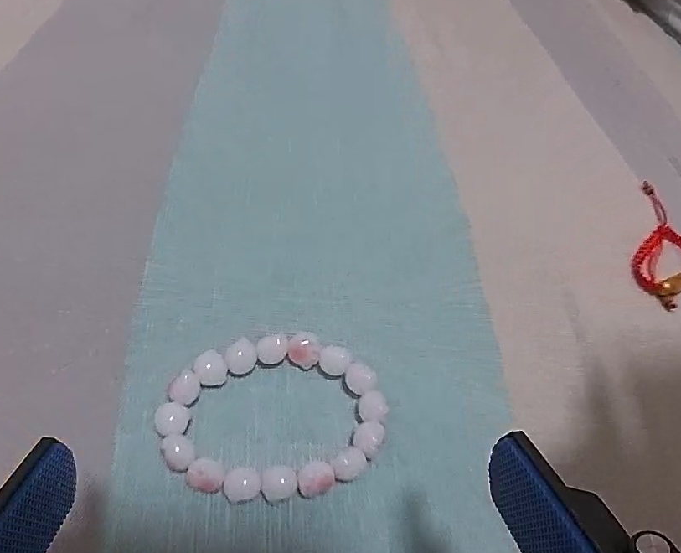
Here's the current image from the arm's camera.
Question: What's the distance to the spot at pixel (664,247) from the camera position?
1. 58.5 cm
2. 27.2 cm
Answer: 2

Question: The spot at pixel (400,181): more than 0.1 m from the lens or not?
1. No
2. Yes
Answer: 2

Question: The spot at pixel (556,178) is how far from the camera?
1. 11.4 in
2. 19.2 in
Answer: 1

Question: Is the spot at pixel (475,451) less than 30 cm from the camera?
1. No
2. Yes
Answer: 2

